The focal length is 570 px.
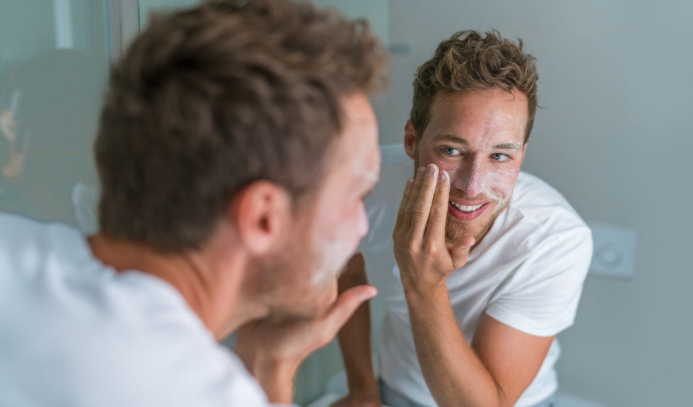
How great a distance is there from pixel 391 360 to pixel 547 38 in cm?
78

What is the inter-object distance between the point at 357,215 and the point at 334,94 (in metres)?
0.13

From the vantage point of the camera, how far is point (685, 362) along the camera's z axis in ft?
4.16

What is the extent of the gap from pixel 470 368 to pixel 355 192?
0.47 m

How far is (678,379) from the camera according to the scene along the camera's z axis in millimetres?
1280

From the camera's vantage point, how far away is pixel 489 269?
40.5 inches

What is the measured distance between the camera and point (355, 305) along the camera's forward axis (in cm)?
68

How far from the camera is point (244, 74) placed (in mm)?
451

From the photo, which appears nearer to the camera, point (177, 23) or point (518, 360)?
point (177, 23)

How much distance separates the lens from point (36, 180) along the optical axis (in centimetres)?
96

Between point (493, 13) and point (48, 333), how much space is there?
1168mm

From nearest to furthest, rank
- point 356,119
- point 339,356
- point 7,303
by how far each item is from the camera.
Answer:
point 7,303
point 356,119
point 339,356

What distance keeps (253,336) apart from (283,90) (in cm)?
35

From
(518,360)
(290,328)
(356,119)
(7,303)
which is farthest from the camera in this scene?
(518,360)

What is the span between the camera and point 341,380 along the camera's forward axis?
144cm

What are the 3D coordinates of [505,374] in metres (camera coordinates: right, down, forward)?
(0.26, 0.28, 0.92)

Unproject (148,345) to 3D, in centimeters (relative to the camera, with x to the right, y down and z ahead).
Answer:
(-14, 10, 40)

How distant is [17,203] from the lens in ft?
3.11

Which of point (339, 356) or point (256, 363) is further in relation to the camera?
point (339, 356)

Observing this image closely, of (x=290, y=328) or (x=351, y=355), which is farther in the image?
(x=351, y=355)

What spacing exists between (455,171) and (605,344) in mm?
697

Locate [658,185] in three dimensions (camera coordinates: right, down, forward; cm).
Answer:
(67, -4, 123)

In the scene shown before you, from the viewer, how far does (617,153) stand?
125cm
